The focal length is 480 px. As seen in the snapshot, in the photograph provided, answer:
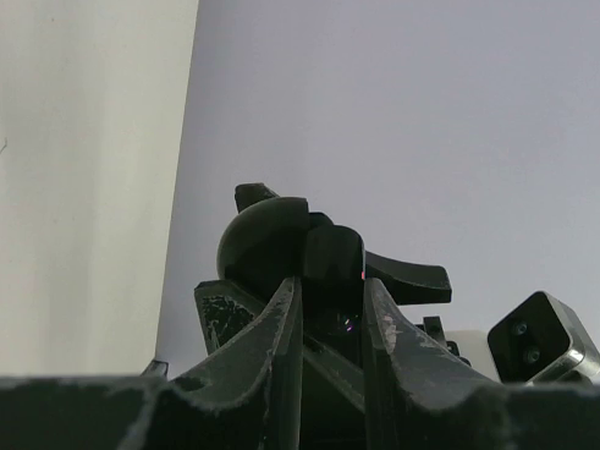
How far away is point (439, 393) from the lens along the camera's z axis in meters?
0.067

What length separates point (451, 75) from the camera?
26.62 inches

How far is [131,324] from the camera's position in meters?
0.584

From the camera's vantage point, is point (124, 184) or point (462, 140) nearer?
point (124, 184)

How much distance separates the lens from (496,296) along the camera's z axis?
0.727 meters

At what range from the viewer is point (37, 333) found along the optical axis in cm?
36.3

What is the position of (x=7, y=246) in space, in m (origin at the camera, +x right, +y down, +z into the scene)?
(-0.179, 0.013, 0.307)

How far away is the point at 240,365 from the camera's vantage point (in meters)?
0.084

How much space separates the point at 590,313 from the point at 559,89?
0.359m

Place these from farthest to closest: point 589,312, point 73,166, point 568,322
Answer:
point 589,312 → point 73,166 → point 568,322

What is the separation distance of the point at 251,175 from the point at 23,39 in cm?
43.8

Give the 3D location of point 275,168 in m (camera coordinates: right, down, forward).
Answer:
(-0.035, -0.084, 0.710)

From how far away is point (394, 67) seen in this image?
678 millimetres

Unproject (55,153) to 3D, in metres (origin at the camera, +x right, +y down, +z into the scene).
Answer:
(-0.168, -0.049, 0.342)

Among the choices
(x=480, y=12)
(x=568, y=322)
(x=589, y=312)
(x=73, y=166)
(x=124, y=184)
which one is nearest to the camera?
(x=568, y=322)

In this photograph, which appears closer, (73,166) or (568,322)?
(568,322)

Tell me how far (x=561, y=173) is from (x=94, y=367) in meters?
0.671

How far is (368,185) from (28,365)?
0.487 metres

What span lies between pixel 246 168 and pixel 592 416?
0.694 metres

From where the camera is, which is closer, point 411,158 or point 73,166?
point 73,166

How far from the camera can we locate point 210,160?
2.333 feet

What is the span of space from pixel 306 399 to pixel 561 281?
0.684 meters

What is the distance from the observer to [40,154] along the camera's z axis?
0.325m
